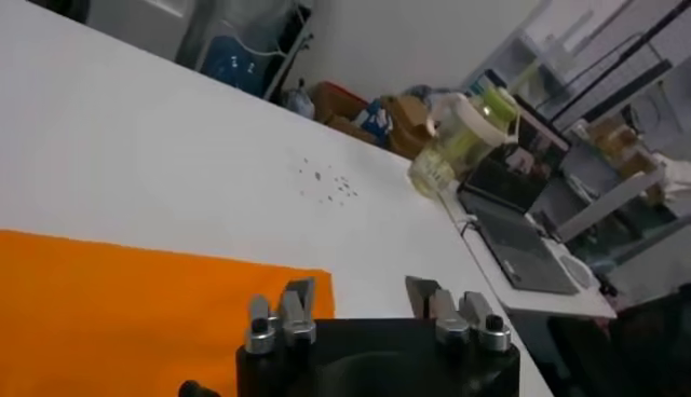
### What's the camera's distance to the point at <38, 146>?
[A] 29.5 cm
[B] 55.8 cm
[A] 29.5 cm

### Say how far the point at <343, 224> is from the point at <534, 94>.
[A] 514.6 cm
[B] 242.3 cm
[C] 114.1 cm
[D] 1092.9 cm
[B] 242.3 cm

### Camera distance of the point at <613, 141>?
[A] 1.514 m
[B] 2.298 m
[B] 2.298 m

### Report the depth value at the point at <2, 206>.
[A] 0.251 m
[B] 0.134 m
[A] 0.251 m

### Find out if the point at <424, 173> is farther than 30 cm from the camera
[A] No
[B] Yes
[B] Yes

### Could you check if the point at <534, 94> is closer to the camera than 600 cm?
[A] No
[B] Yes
[B] Yes

